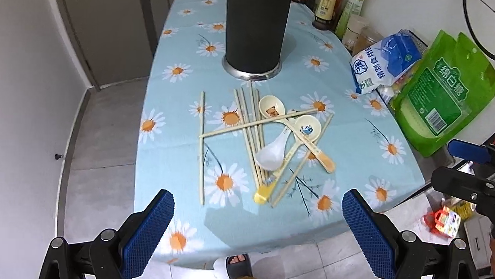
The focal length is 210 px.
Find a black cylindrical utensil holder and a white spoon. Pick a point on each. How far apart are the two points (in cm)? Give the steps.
Black cylindrical utensil holder: pixel (257, 30), depth ≈ 30.4 cm
White spoon: pixel (272, 152), depth ≈ 28.8 cm
Difference in the image plane ≈ 18.9 cm
Depth difference = 30.4 - 28.8 = 1.6 cm
Total distance = √(difference in the image plane² + depth difference²) = √(18.9² + 1.6²) = 19.0 cm
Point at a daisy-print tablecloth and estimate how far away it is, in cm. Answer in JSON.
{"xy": [177, 151], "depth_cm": 28.3}
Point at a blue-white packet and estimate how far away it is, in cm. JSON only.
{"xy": [383, 64], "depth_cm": 37.7}
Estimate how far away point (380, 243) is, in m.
0.067
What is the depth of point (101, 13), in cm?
96.0
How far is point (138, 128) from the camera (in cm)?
130.9
